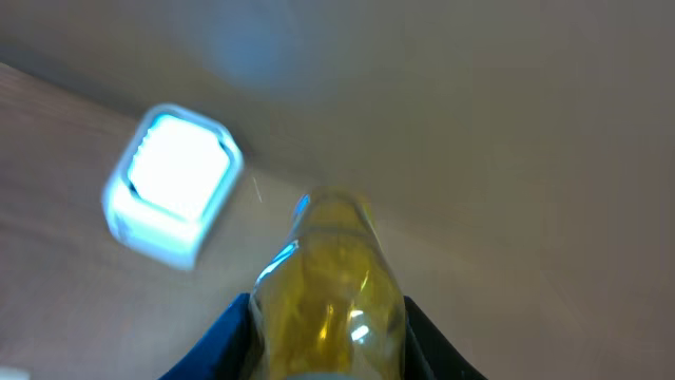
what is distance of the surface at x=421, y=119 to the camera
In centimeters, please. Roughly is fine. Answer in a sentence.
=> From where the picture was taken, the surface at x=421, y=119 is about 33cm away.
Is the surface at x=548, y=334 nearer the camera than the surface at x=651, y=125, or is it the reverse? Answer in a sentence.
=> Between the surface at x=548, y=334 and the surface at x=651, y=125, the one that comes first in depth is the surface at x=651, y=125.
Can you tell if the surface at x=290, y=177 is more than 70cm away from the camera? Write 1 for yes and 0 for no.
=> 0
So how far away from us is the surface at x=116, y=29 in this picture (centimeters)? Roughly is fine. Answer in a sentence.
=> The depth of the surface at x=116, y=29 is 32cm.
In this picture, how far from the camera is the surface at x=430, y=81 (centimeters)? Roughly is fine. Answer in a sentence.
=> The depth at the surface at x=430, y=81 is 30cm.
Give the depth of the surface at x=443, y=204 relative to the camera. In centimeters, please. Roughly is fine. Answer in a sentence.
=> The surface at x=443, y=204 appears at a camera distance of 44cm.
Taking depth into account, what's the distance between the surface at x=548, y=334 and the surface at x=421, y=119 (centimeters)? Roughly is fine. Answer in a sentence.
=> A straight line from the surface at x=548, y=334 to the surface at x=421, y=119 would be 32cm long.
